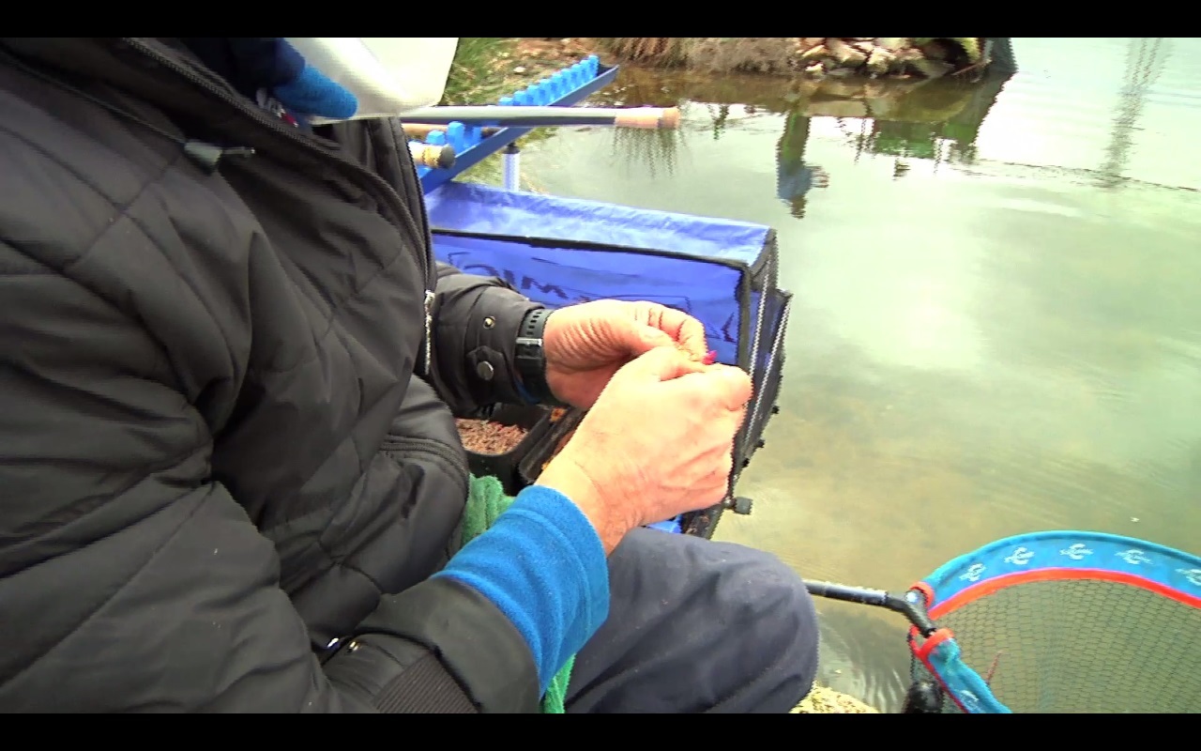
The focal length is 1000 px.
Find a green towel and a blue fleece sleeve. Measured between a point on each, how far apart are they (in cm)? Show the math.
Green towel: pixel (472, 528), depth ≈ 94.1 cm
Blue fleece sleeve: pixel (540, 574), depth ≈ 73.0 cm
Gap across the image ≈ 7.7 cm
Depth gap = 94.1 − 73.0 = 21.1 cm
Distance = √(gap across the image² + depth gap²) = √(7.7² + 21.1²) = 22.5 cm
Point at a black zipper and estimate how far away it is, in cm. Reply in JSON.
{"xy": [323, 153], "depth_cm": 70.3}
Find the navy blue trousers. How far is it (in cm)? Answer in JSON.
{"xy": [697, 632], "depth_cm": 92.2}
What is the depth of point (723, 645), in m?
0.92
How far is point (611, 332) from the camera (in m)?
1.02
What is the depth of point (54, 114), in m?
0.56
